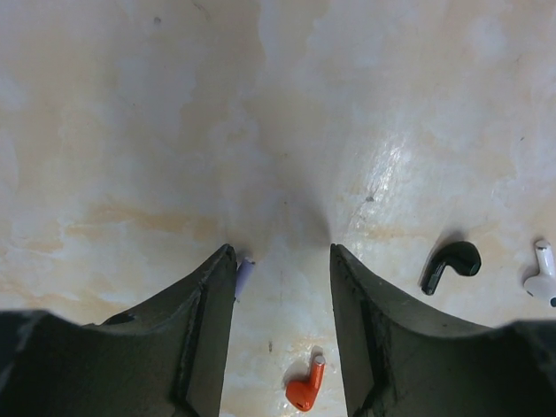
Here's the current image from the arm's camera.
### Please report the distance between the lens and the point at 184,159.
13.4 cm

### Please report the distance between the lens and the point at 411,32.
12.1 cm

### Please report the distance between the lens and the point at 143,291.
15.7 cm

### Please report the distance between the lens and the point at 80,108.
12.3 cm

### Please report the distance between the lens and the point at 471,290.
17.2 cm

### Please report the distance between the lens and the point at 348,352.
10.8 cm

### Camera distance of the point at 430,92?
13.0 cm

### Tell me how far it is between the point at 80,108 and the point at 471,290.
19.2 cm

